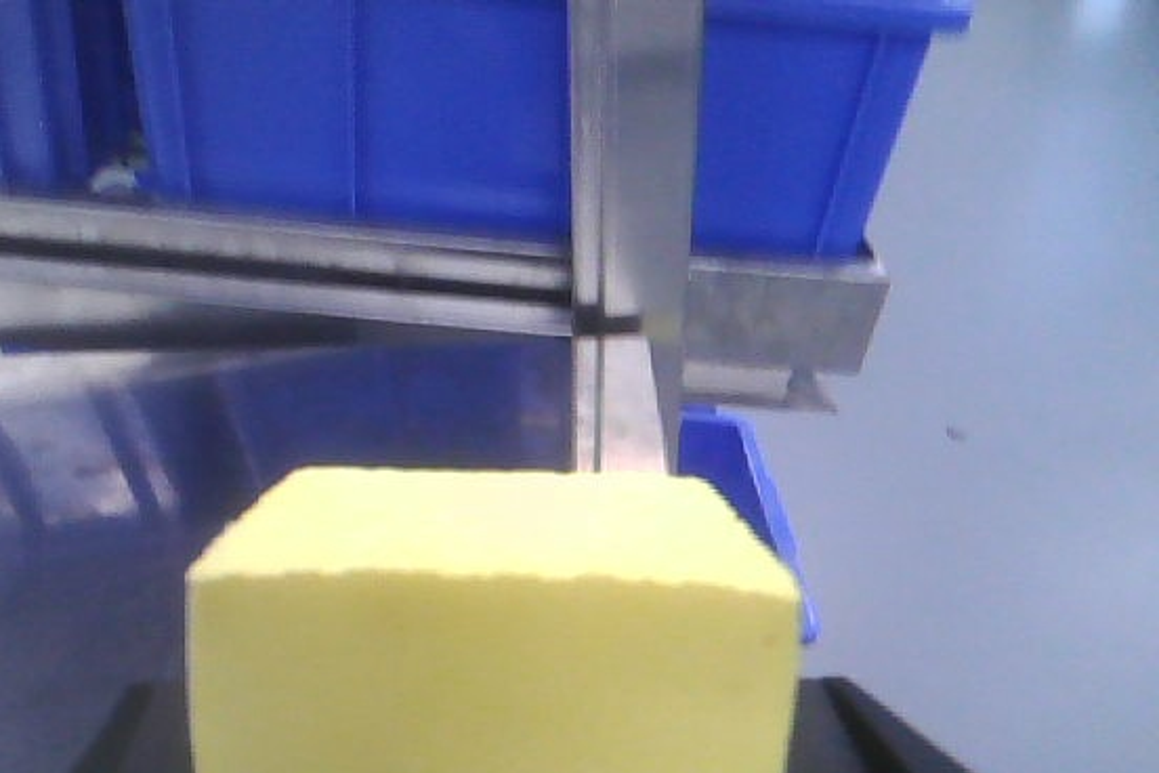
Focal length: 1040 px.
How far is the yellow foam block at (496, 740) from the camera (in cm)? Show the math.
Physical size ~ 4.9 cm
Edges: (193, 735), (783, 745)
Size in pixels = sqrt((783 - 193)**2 + (745 - 735)**2) = 590 px
Distance = focal length * physical size / size in pixels = 1040 * 4.9 / 590 = 8.6 cm
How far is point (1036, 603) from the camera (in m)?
1.442
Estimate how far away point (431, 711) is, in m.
0.084
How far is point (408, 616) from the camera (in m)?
0.082
